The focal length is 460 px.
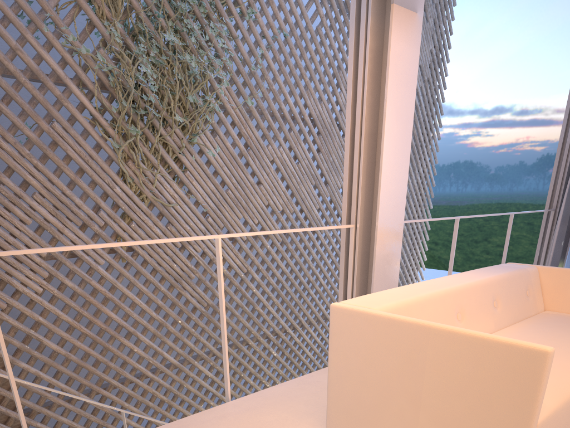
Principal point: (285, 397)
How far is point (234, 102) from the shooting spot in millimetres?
2804

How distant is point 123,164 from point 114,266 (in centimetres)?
52

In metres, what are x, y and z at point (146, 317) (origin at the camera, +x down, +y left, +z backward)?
(-0.75, 1.29, -4.28)

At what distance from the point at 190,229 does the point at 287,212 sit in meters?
0.92

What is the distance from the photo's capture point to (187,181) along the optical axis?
2.70 m

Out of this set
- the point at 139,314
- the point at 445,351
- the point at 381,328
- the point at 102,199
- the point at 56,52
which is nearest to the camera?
the point at 445,351

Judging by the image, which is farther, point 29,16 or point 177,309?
point 177,309

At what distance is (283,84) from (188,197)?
1057 millimetres

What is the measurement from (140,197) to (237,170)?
2.42 ft

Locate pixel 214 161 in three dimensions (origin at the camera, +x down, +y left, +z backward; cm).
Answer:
(-145, 43, -280)

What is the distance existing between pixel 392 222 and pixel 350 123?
0.34 metres

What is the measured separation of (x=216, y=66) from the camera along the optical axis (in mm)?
2647

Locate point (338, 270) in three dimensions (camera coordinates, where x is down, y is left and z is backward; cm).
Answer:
(-115, -48, -410)

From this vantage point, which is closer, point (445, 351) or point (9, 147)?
point (445, 351)

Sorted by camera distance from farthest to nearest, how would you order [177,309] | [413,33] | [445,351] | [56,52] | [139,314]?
[177,309] > [56,52] > [139,314] > [413,33] > [445,351]

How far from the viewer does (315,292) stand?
4036mm

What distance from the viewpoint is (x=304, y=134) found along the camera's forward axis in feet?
10.9

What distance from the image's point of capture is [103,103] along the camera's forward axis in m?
2.24

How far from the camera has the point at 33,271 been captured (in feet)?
7.40

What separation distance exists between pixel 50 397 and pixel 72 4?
9.39 ft

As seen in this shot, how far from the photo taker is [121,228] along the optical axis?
2513mm

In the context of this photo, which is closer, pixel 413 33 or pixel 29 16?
pixel 413 33

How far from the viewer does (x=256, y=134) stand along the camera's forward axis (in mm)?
2996
